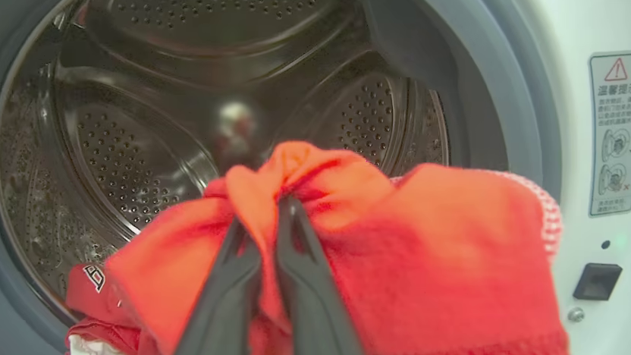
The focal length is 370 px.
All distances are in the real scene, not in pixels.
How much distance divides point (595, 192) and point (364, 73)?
335mm

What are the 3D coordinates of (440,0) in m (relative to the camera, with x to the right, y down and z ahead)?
(0.049, -0.070, 0.151)

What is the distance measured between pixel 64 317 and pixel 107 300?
3.5cm

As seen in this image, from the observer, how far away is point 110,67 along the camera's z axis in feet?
1.504

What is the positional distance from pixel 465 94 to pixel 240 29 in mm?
344

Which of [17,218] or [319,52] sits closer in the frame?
[17,218]

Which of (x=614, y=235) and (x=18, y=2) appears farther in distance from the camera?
(x=614, y=235)

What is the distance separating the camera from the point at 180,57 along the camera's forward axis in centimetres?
45.2

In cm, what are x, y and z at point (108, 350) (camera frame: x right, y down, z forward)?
(-14.6, 12.4, 24.5)

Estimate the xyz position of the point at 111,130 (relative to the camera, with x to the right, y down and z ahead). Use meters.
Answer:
(-0.290, -0.066, 0.495)

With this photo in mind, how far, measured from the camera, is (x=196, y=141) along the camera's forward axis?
50.4cm

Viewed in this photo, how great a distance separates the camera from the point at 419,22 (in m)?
0.178

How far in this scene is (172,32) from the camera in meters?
0.437

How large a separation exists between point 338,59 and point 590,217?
0.347 meters

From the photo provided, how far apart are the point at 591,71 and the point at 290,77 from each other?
35.9 cm

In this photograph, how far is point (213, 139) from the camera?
1.653 feet

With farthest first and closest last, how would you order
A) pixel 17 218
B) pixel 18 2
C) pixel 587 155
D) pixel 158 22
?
pixel 158 22
pixel 17 218
pixel 587 155
pixel 18 2

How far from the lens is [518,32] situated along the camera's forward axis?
0.532ft

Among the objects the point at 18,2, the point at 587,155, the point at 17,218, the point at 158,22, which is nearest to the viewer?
the point at 18,2

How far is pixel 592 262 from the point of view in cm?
21.3

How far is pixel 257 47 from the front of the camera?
46.3cm

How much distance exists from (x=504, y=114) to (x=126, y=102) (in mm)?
471

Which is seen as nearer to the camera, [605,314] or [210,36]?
[605,314]
